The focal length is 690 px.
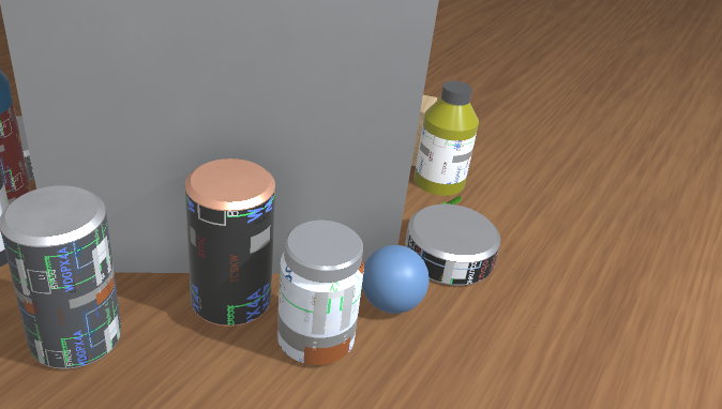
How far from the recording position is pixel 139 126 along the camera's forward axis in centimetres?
50.9

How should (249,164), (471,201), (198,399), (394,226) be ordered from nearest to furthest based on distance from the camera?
(198,399) → (249,164) → (394,226) → (471,201)

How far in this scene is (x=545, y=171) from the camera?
79.8cm

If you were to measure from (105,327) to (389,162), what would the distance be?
248 mm

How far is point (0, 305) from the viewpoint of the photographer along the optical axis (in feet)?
1.781

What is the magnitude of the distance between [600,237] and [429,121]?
0.689 ft

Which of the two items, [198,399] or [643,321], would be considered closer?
[198,399]

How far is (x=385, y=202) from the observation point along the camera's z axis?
1.886ft

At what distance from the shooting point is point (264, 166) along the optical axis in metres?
0.541

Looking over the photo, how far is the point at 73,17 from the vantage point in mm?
456

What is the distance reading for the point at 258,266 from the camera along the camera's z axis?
52.3 centimetres

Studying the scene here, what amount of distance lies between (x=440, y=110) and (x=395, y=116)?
0.178 m

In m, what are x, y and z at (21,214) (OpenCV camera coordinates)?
(-0.222, 0.007, 0.446)

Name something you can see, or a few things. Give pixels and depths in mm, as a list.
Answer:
- can (62, 274): 446 mm
- bottle (447, 141): 698 mm
- jar (319, 291): 477 mm

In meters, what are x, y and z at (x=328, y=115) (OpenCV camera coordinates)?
(-0.025, -0.068, 0.520)

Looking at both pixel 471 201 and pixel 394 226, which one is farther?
pixel 471 201

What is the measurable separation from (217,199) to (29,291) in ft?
0.451

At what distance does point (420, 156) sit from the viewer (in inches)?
28.73
